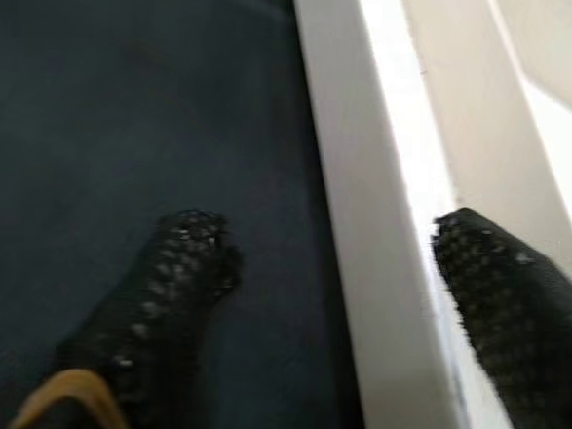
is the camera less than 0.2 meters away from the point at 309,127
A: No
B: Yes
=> B
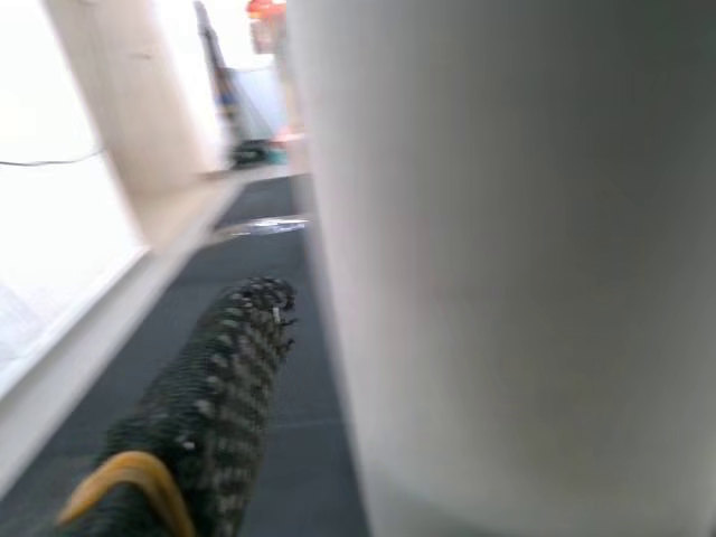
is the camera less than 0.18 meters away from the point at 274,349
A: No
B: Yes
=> B
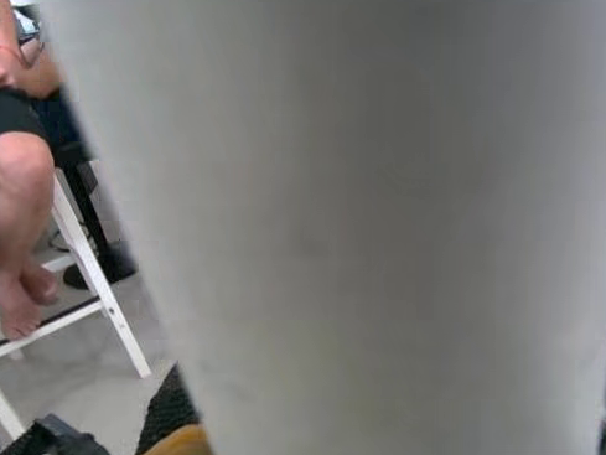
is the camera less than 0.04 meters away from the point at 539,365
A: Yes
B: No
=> B
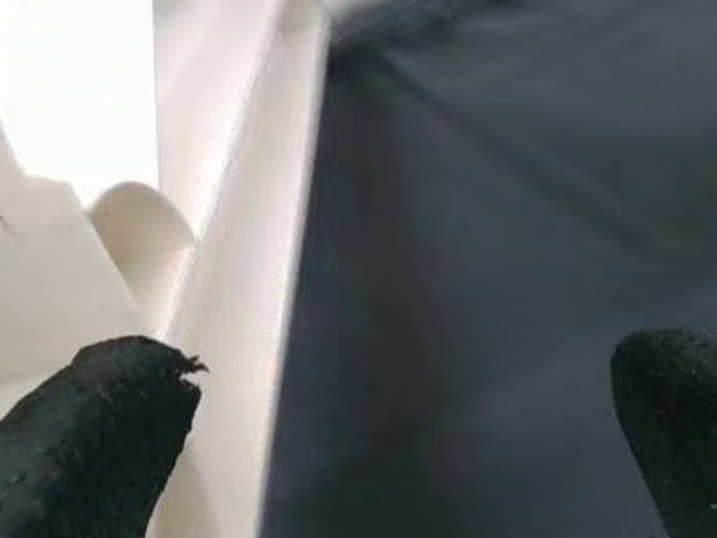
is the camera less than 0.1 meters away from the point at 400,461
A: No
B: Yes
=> A
